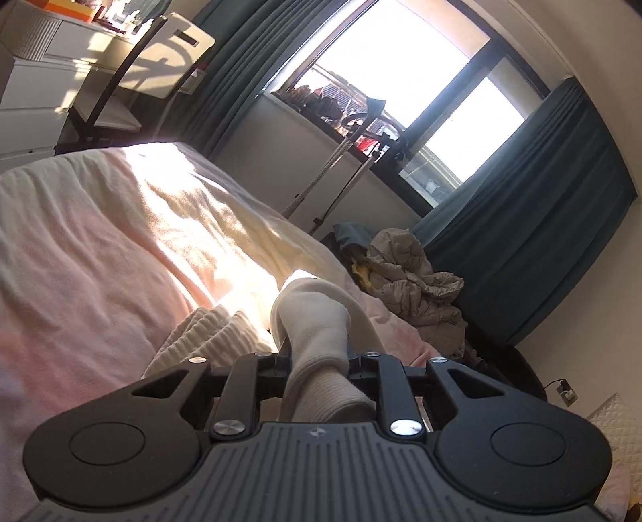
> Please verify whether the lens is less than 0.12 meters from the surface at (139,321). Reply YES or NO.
NO
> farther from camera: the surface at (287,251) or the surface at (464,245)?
the surface at (464,245)
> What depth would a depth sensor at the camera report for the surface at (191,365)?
0.09 meters
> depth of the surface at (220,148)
1.61 meters
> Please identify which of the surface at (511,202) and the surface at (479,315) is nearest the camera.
the surface at (511,202)
